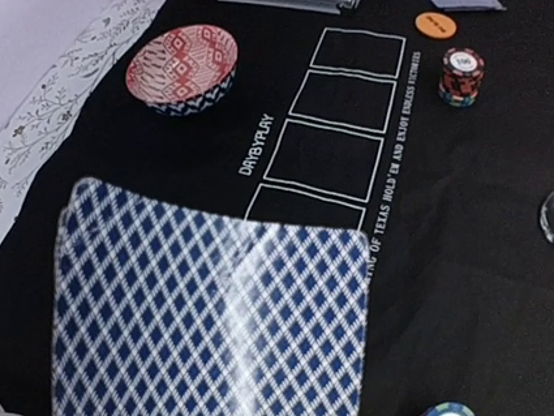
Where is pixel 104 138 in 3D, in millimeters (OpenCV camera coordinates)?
(-185, -77, 453)

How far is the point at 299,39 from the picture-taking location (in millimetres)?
492

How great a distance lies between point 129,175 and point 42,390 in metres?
0.222

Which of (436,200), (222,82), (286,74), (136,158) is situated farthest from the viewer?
(286,74)

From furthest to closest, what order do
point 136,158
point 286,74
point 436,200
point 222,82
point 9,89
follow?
1. point 9,89
2. point 286,74
3. point 136,158
4. point 222,82
5. point 436,200

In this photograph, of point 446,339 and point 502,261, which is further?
point 502,261

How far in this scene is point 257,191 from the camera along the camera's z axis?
0.393 meters

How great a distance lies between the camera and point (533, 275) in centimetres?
31.7

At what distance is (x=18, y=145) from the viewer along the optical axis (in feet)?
1.588

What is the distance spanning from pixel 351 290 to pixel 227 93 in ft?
1.340

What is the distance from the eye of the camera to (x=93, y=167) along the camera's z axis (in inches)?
17.13

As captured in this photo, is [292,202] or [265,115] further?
[265,115]

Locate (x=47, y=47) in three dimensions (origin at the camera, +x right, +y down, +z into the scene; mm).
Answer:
(-318, -232, 542)

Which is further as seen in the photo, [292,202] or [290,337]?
[292,202]

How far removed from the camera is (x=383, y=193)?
37.5 cm

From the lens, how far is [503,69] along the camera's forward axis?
1.413 feet

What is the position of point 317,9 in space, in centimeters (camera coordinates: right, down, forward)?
(5.4, -24.5, 51.5)

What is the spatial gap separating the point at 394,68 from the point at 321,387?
43.0cm

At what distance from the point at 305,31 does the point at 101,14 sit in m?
0.334

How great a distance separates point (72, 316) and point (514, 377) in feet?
1.055

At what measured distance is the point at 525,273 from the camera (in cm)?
32.0

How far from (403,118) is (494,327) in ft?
0.692

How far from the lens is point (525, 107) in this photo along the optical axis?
40.1cm
